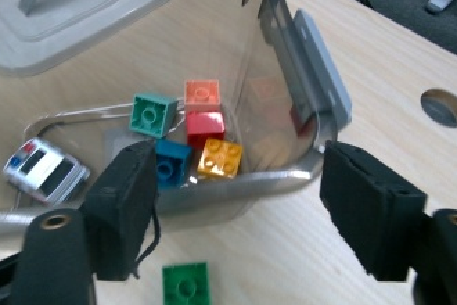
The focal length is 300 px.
The teal block at pixel x=154, y=107 is approximately 1.4in in width.
Judging by eye, the teal block at pixel x=154, y=107 is 10.3in from the camera.
Of the green block at pixel x=187, y=294 and the red block at pixel x=205, y=124, the camera is closer to the green block.
